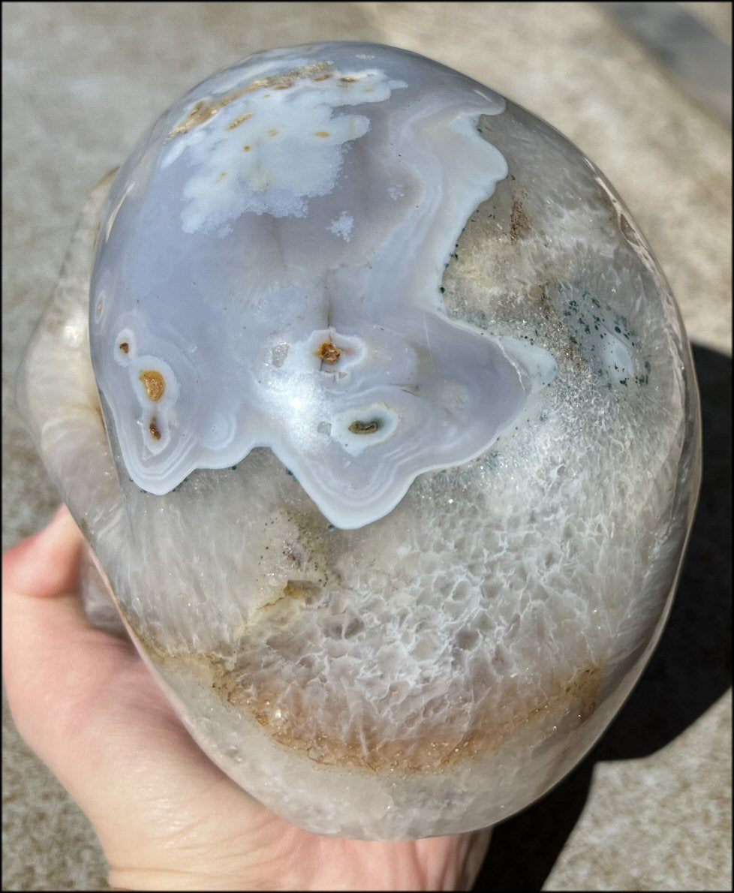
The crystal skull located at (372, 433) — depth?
26.0 cm.
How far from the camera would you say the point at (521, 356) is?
26.7 cm.
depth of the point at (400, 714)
27.0 cm.
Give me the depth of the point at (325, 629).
26.7 cm.
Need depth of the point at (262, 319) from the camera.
26.1 cm.
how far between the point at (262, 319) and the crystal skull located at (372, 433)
3.1 cm.
